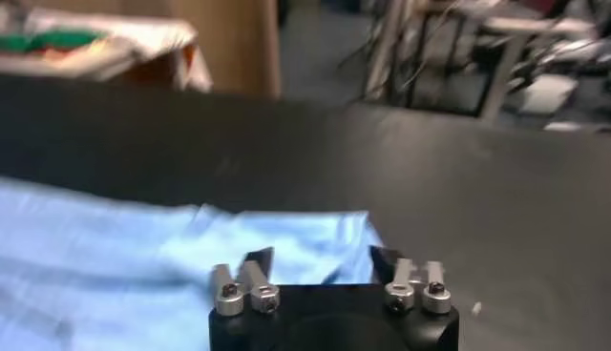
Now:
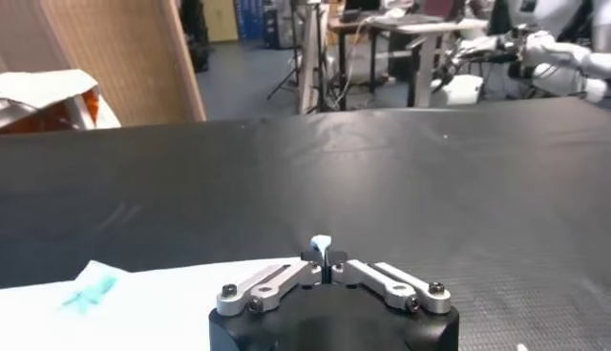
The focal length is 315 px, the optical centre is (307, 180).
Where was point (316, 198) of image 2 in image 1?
[369, 185]
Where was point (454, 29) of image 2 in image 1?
[550, 31]
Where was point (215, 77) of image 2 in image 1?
[293, 36]
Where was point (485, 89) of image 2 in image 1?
[576, 95]
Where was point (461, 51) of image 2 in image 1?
[550, 55]
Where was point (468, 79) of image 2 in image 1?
[555, 83]
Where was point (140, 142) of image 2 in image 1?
[239, 110]
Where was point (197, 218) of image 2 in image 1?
[281, 181]
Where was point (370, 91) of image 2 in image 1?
[445, 75]
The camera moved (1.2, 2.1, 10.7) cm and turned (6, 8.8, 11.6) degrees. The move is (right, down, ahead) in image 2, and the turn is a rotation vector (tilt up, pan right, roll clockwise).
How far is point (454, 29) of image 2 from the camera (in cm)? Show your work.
Match in image 1: (550, 31)
Lens distortion: small
With the camera's turn undone = (550, 31) rotated by (-6, -8.8, -11.6) degrees = (446, 46)
Parallax in y = 46 - 29 = 17 px
Pixels from centre = 46 - 180 = -134 px
Depth = (focal length · move down - pixels from centre · move ahead) / parallax = (315 · 2.1 - (-134) · 10.7) / 17 = (661.5 - (-1433.8)) / 17 = 2095.3 / 17 = 123.3 cm
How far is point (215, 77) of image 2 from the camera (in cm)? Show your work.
Match in image 1: (293, 36)
Lens distortion: small
With the camera's turn undone = (293, 36) rotated by (-6, -8.8, -11.6) degrees = (220, 81)
Parallax in x = 220 - 215 = 5 px, too small to triangulate
Depth by eye ≈ 428.3 cm
